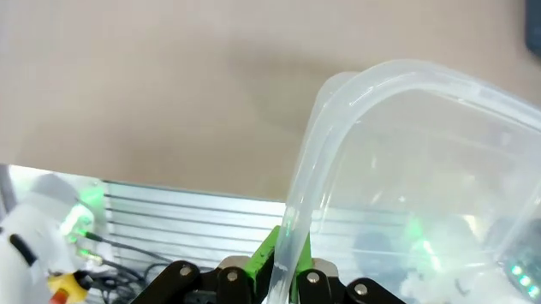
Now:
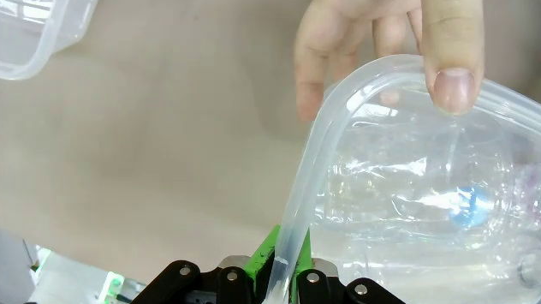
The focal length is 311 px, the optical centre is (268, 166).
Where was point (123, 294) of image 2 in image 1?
[94, 232]
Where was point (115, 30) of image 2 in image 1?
out of view
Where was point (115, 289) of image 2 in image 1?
[86, 227]
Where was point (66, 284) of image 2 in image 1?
[28, 213]
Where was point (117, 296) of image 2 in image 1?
[87, 234]
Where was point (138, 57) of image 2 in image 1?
out of view
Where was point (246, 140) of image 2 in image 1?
out of view
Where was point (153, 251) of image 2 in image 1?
[79, 129]
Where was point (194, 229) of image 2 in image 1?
[107, 89]
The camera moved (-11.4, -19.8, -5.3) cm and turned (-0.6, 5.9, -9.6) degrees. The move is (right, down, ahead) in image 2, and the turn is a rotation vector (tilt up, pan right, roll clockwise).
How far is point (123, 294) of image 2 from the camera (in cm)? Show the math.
Match in image 1: (94, 232)
Lens distortion: too large to triangulate
Depth by eye ≈ 54.7 cm
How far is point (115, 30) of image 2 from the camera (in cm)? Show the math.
Match in image 1: out of view, so can't triangulate
Depth by eye ≈ 25.3 cm
